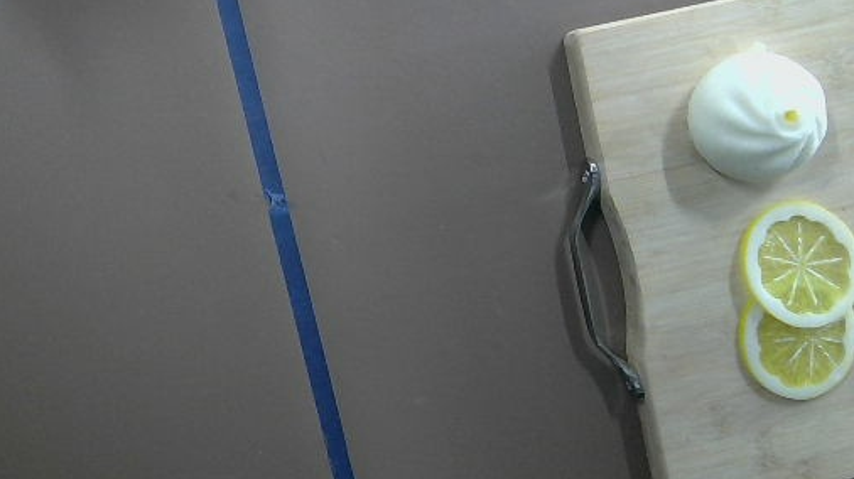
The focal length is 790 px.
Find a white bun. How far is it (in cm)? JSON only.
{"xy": [758, 113], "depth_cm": 34.0}
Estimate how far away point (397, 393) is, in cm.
38.2
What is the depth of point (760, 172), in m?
0.349
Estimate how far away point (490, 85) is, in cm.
38.5
